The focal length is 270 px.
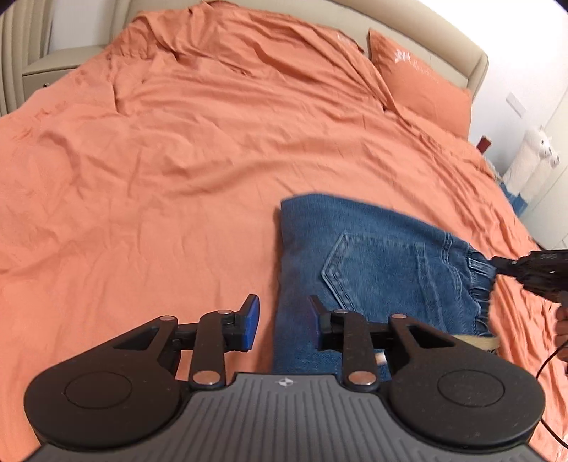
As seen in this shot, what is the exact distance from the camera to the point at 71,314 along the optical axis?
6.73 inches

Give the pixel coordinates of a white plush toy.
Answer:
(533,156)

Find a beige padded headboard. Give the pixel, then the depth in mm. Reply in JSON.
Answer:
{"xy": [476, 60], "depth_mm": 964}

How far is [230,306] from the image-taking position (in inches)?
9.22

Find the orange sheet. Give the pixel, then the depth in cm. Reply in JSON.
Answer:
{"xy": [177, 177], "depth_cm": 30.7}

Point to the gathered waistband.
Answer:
(476, 284)

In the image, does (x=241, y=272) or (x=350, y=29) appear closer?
(x=241, y=272)

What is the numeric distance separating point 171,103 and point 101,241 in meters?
0.323

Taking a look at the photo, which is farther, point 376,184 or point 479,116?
point 479,116

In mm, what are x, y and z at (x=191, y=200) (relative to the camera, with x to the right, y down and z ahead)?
(-110, -46, 295)

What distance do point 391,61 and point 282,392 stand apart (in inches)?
48.57

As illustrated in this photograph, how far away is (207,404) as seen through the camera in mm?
50

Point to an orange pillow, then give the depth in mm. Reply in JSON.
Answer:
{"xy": [422, 89], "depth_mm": 899}

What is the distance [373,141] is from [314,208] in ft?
1.291

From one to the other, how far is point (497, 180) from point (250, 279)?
192.1cm

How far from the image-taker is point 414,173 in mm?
559

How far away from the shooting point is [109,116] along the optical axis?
34.0cm

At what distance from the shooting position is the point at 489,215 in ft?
1.826

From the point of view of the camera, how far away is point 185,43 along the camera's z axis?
604 millimetres

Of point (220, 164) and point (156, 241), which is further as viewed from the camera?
point (220, 164)

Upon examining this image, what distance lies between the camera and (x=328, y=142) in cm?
47.5

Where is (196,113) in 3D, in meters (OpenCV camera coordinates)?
(-0.155, -0.223, 0.412)

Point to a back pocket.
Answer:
(376, 269)
